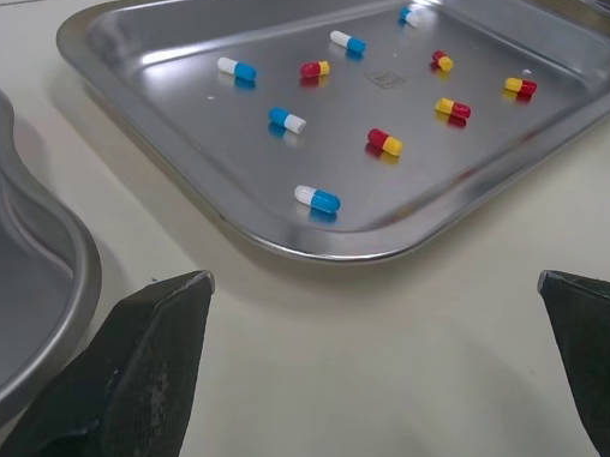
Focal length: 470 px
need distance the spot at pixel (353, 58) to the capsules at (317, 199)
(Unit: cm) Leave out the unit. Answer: 14.5
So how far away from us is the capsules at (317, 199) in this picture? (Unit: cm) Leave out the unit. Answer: 18.7
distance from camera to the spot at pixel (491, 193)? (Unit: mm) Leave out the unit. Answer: 174
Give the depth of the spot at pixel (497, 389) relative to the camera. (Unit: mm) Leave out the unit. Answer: 143
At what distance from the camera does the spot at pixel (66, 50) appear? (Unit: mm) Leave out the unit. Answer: 214
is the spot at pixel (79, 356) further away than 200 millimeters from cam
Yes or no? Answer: no
